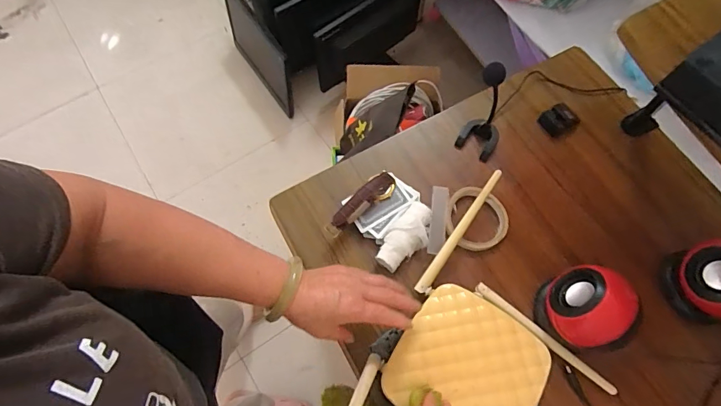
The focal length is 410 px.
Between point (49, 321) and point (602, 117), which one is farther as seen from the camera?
point (602, 117)

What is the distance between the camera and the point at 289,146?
150.7cm

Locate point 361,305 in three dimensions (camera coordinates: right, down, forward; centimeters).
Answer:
(0.1, 10.9, 43.7)

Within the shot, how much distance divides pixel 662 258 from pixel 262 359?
3.325 ft

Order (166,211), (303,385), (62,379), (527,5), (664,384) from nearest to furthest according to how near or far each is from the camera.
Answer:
(62,379)
(166,211)
(664,384)
(527,5)
(303,385)

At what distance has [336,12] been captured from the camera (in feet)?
4.40

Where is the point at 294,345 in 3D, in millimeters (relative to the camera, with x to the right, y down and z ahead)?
(-194, 419, 1209)

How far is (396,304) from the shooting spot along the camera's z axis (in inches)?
18.31

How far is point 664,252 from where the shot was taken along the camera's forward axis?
58.8 centimetres

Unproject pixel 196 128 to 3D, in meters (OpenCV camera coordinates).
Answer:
(-0.604, -0.273, 1.515)

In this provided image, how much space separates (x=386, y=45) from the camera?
141.6 centimetres

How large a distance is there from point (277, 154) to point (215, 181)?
0.24 meters

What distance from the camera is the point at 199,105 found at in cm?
158.4

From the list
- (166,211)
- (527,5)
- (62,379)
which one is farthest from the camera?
(527,5)

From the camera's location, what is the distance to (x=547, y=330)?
530 millimetres

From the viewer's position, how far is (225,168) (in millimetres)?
1451

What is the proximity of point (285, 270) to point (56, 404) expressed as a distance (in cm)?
23.7

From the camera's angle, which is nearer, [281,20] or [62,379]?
[62,379]

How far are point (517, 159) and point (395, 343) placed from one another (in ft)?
1.11

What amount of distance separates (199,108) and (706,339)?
1583 millimetres

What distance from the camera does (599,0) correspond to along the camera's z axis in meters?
0.96

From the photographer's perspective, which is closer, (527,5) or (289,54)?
(527,5)

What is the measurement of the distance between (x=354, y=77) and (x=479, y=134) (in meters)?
0.66
